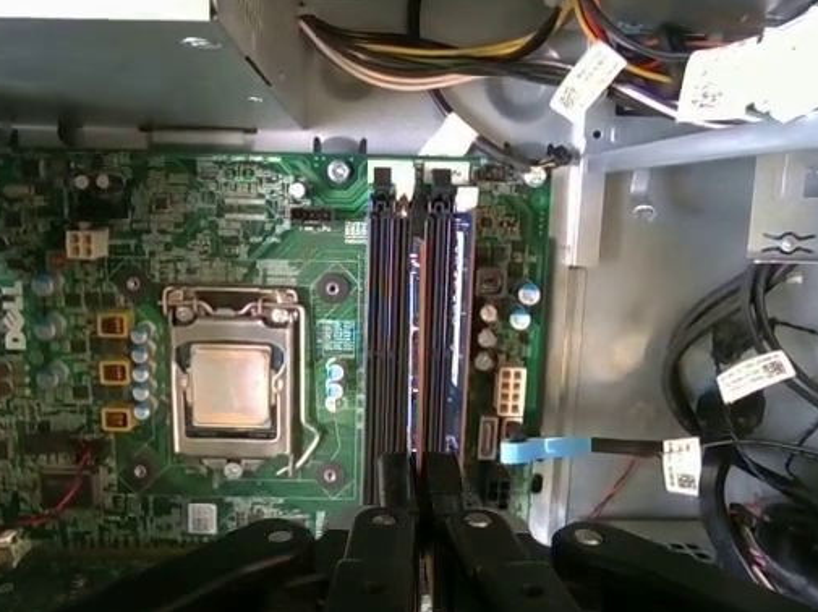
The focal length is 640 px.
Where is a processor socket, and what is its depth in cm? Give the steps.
Pixel: (235, 337)
Edges: (234, 287), (234, 459)
Apparent span = 459 − 287 = 172 px
Real span ≈ 6.7 cm
Distance from the camera = focal length × real span / apparent span = 640 × 6.7 / 172 = 24.9 cm
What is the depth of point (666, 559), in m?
0.100
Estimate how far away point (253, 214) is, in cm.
23.7
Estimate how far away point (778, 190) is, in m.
0.196
